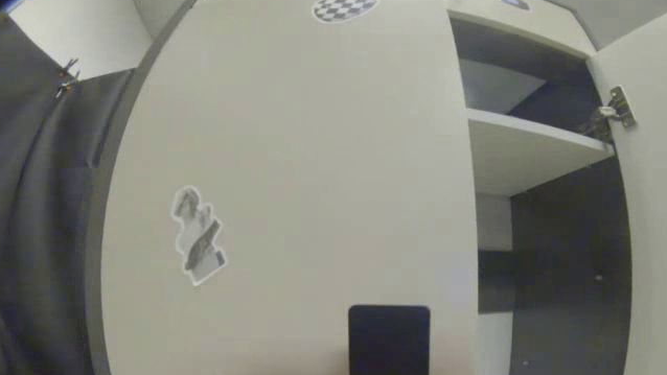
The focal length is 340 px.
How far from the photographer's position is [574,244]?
338 mm

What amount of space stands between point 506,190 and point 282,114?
0.398m

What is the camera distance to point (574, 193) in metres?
0.349

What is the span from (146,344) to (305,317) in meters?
0.087

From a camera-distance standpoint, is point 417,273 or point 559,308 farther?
point 559,308

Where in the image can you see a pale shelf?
(536, 150)

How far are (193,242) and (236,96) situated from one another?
9.4 centimetres

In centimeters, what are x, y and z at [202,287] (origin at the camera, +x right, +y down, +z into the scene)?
(-6.4, 5.0, 14.5)

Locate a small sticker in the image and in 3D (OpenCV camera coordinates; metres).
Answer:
(197, 234), at (-0.067, 0.023, 0.153)

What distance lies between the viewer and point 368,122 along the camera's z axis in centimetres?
17.9

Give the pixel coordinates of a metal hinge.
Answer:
[611,109]

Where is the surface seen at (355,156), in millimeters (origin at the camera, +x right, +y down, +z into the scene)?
(11, -19, 171)

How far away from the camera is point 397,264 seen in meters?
0.153

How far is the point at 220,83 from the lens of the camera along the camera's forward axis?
0.611 ft

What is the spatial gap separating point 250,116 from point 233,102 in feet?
0.053

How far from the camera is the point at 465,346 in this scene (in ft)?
0.458

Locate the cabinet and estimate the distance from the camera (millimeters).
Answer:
(542, 197), 412 millimeters

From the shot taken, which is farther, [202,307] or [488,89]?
[488,89]

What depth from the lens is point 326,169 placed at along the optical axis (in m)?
0.168

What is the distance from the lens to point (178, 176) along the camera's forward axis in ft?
0.539

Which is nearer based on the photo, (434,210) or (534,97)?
(434,210)
